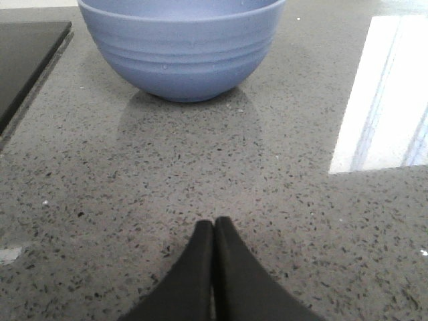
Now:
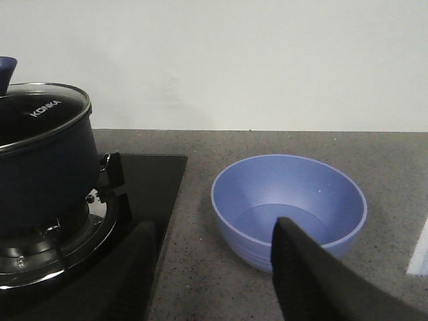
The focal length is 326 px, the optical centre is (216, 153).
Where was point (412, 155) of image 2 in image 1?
[333, 11]
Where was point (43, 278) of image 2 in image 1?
out of view
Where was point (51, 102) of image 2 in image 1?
out of view
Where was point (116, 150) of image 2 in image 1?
out of view
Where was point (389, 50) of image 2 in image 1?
out of view
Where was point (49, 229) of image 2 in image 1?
out of view
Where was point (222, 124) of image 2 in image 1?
out of view
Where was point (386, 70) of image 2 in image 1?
out of view
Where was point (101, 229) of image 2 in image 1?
out of view
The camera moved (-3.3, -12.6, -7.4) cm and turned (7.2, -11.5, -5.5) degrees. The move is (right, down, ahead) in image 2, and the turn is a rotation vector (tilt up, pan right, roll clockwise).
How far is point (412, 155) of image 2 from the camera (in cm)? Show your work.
In image 1: (333, 11)
Lens distortion: small
Without the rotation = (333, 11) rotated by (-7.2, 11.5, 5.5) degrees = (419, 61)
Disparity in y = 61 - 155 = -94 px
Pixels from centre = 61 - 153 = -92 px
Depth = (focal length × move down - pixels from centre × move ahead) / disparity = (326 × (-12.6) - (-92) × (-7.4)) / (-94) = (-4107.6 - 680.8) / (-94) = -4788.4 / (-94) = 50.9 cm
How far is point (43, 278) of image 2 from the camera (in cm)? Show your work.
In image 1: out of view, so can't triangulate
Depth ≈ 32.3 cm
